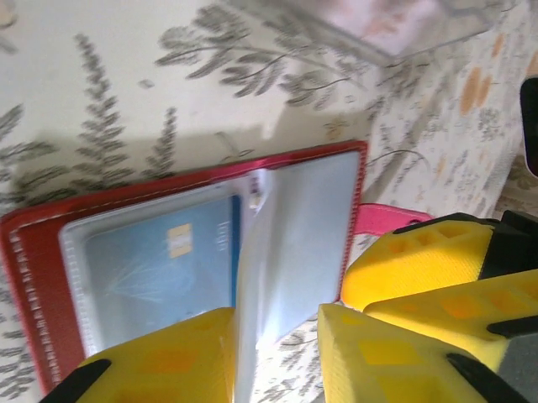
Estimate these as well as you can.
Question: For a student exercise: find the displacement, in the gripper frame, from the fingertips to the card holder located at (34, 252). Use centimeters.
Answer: left 6.0cm, then up 2.6cm, then back 0.4cm

